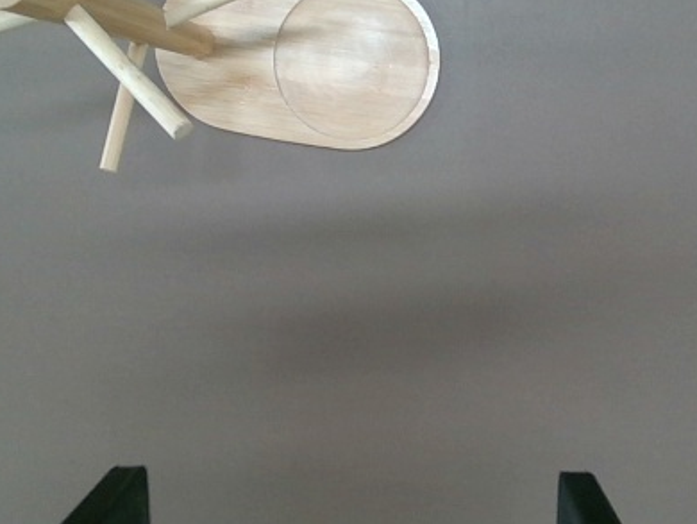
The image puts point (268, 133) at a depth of 21.6 inches.
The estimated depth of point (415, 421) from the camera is 23.7 inches.
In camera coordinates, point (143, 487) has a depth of 6.4 inches.
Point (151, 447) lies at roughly 24.3 inches from the camera.
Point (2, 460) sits 24.7 inches from the camera.
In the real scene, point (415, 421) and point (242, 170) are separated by 10.1 inches, point to point.
